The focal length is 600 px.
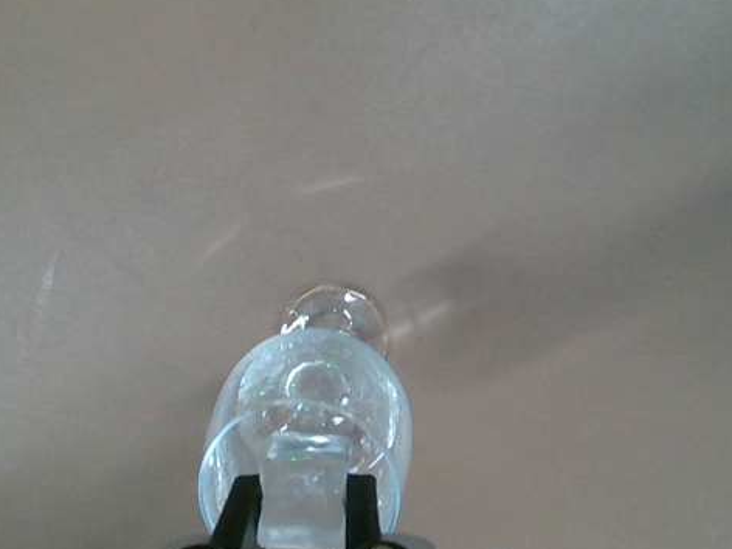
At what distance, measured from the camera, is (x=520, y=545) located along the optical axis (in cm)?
39.7

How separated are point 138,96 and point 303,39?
0.344 ft

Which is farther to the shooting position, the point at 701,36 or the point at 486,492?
the point at 486,492

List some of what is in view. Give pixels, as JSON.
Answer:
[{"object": "clear ice cube", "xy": [304, 476]}]

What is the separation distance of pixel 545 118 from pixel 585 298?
0.111 metres

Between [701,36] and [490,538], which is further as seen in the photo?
[490,538]

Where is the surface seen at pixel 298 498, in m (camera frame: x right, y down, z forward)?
(-0.017, 0.058, 0.152)

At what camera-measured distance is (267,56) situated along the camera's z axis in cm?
35.4

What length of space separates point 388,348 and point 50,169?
238mm

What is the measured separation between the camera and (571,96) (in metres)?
0.356

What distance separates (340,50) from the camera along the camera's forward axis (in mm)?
354

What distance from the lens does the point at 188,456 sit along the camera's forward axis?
388 mm

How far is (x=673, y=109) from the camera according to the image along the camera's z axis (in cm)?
35.6

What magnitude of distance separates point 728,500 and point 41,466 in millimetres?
453

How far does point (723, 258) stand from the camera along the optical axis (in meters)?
0.368

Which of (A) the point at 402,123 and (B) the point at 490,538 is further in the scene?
(B) the point at 490,538

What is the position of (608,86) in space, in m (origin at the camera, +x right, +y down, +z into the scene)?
(0.141, -0.109, 0.355)

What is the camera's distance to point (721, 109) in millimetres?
356
